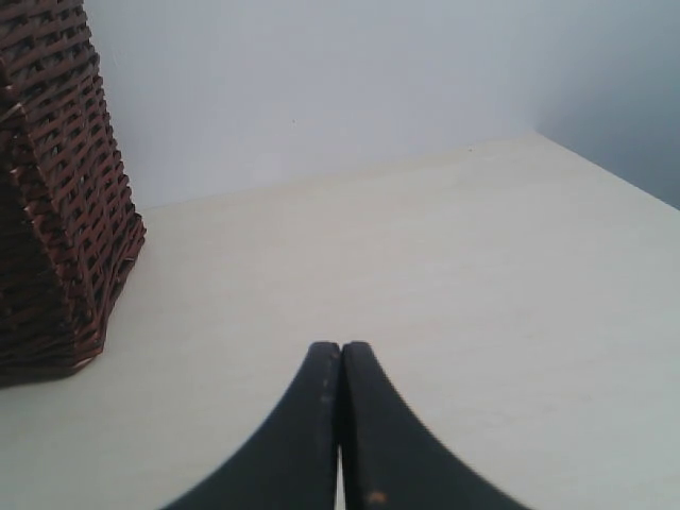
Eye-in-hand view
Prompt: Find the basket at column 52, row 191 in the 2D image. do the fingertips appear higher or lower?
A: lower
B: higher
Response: A

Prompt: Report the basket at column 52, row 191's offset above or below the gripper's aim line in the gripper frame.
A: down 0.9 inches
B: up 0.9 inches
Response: A

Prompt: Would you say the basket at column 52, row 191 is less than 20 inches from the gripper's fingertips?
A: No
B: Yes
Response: B

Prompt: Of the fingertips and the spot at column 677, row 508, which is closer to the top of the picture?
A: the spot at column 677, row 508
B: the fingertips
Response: B

